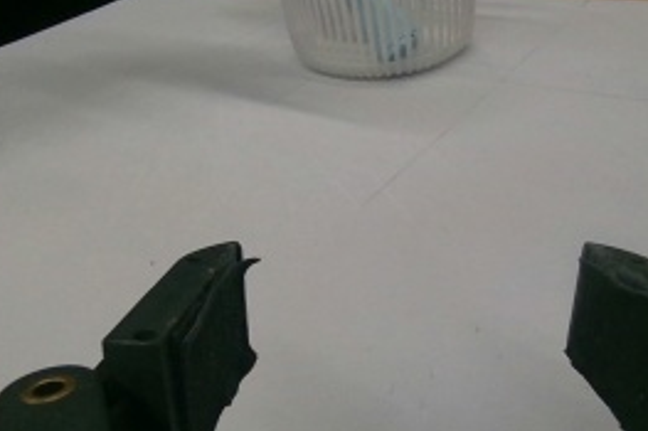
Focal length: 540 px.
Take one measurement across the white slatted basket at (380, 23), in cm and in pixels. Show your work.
Real size ≈ 11.5 cm
Edge pixels: (289, 24), (471, 24)
Apparent size = 471 − 289 = 182 px
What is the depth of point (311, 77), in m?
0.352
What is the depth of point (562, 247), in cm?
19.6
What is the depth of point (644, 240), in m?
0.193
